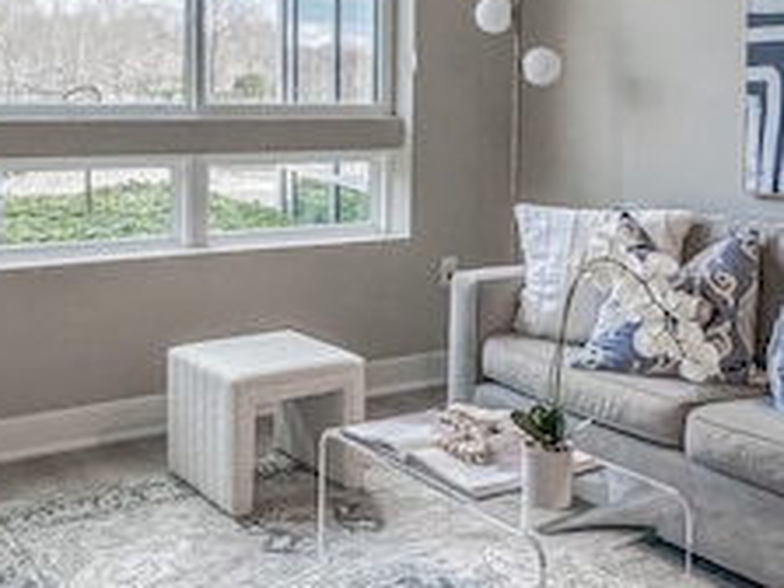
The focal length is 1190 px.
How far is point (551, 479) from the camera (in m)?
2.621
